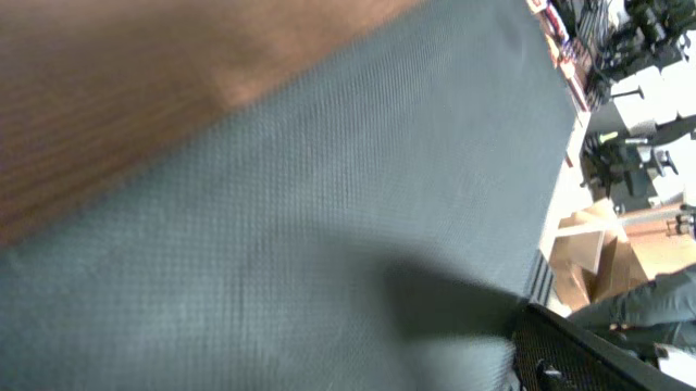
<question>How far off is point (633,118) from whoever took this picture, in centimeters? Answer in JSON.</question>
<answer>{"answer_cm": 314}</answer>
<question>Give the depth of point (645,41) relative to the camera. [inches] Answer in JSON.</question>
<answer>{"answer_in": 44}</answer>
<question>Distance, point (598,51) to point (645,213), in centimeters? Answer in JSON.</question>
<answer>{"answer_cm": 177}</answer>
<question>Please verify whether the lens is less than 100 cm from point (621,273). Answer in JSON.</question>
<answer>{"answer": false}</answer>
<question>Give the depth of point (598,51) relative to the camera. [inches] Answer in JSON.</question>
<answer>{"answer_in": 48}</answer>
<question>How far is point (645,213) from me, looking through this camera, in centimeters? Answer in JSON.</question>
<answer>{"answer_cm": 241}</answer>
